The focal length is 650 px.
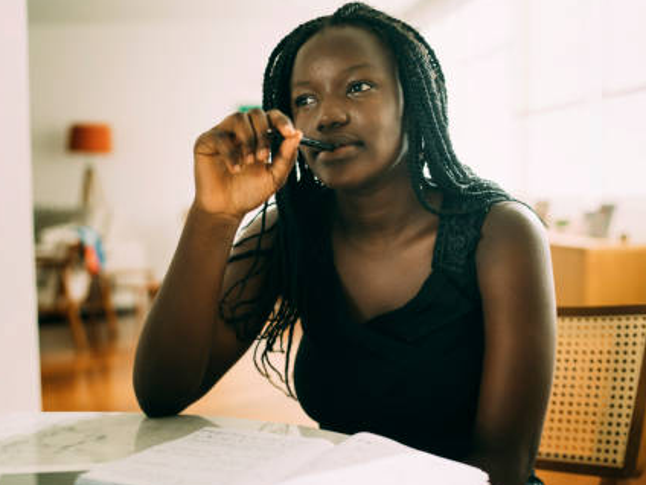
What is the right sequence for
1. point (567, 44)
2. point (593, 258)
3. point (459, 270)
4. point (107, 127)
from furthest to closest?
point (107, 127), point (567, 44), point (593, 258), point (459, 270)

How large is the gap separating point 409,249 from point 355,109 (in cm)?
25

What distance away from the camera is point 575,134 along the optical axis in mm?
4121

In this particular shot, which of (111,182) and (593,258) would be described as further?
(111,182)

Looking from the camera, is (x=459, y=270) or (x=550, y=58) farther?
(x=550, y=58)

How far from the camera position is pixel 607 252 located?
302cm

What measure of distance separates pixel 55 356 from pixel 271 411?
1.85 meters

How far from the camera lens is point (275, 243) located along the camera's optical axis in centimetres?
117

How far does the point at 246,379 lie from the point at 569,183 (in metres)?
2.43

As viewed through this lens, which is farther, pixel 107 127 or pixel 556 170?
pixel 107 127

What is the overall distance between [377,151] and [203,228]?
30 cm

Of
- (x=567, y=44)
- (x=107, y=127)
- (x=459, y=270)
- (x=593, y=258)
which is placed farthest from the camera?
(x=107, y=127)

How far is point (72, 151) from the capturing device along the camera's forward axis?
5.96 metres

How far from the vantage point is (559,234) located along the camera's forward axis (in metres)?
3.71

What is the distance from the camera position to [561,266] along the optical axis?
323cm

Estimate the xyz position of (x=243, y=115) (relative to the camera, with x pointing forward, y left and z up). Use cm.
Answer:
(91, 11, 18)

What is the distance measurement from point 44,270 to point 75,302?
112 cm

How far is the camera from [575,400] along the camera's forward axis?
1.03m

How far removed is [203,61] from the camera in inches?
255

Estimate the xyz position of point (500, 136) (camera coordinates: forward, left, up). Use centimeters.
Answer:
(531, -145, 86)

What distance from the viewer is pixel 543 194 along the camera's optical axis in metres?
4.60

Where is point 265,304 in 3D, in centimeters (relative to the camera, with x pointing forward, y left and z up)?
(113, 10, -11)

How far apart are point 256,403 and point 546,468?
2175mm
